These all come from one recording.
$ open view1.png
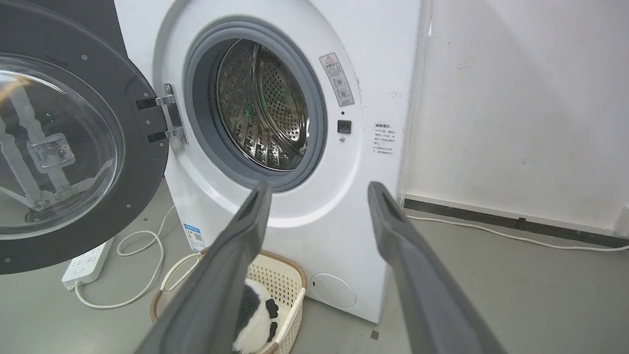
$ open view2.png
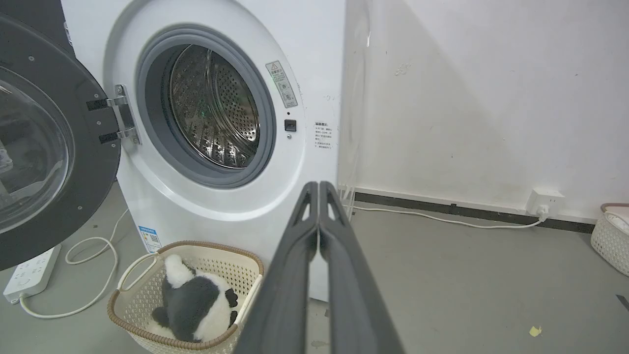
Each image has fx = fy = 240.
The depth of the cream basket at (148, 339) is 0.431 m.
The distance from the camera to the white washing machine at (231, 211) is 0.593 m.
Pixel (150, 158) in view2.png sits 0.602 m from the camera.
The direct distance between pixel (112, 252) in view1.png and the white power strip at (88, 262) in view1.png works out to 0.080 m.
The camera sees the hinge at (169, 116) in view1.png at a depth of 0.556 m.
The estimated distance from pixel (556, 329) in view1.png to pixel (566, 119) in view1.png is 0.556 m.
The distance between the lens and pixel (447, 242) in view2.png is 0.856 m.
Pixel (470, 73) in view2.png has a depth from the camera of 0.763 m.
